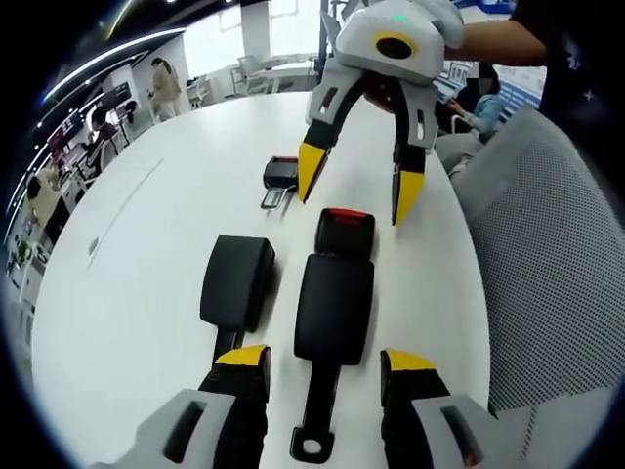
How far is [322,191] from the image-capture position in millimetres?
235

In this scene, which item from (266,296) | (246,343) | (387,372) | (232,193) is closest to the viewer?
(387,372)

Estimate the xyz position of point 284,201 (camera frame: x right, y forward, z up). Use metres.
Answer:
(-0.040, 0.226, 0.052)

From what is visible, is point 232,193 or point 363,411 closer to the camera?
point 363,411

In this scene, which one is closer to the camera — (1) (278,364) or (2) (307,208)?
(1) (278,364)

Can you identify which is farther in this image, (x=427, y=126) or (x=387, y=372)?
(x=427, y=126)

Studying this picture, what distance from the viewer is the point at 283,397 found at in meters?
0.12

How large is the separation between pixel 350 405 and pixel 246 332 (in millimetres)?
97

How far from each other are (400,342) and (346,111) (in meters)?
0.20

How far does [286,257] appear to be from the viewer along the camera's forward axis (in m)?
0.19

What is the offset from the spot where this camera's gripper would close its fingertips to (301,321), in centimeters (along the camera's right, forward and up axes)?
(-1.6, 1.4, 1.0)

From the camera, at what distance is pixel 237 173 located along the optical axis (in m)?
0.26

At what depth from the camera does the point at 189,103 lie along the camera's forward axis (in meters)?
2.18

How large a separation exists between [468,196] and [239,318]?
301 mm

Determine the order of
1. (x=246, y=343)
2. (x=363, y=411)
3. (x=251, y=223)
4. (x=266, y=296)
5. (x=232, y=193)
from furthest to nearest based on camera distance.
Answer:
(x=232, y=193), (x=251, y=223), (x=266, y=296), (x=246, y=343), (x=363, y=411)

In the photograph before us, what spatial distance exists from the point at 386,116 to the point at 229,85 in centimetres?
382.7

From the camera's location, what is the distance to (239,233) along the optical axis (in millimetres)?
204

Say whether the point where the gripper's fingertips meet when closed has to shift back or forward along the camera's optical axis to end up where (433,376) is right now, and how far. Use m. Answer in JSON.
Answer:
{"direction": "back", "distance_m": 0.049}

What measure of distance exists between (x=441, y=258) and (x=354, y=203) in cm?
11.0

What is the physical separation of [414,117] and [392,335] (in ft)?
0.58

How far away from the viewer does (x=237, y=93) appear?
2.67 meters

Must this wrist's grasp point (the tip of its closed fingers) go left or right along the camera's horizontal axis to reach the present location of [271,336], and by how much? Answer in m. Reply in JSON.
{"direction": "left", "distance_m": 0.041}

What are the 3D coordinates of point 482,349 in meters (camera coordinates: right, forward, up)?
(0.149, 0.127, -0.092)

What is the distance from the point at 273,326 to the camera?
0.500 feet

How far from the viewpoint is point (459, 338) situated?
137mm

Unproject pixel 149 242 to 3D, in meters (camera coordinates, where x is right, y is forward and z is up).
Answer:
(-0.223, 0.203, 0.007)

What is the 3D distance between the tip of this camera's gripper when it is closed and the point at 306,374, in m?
0.04
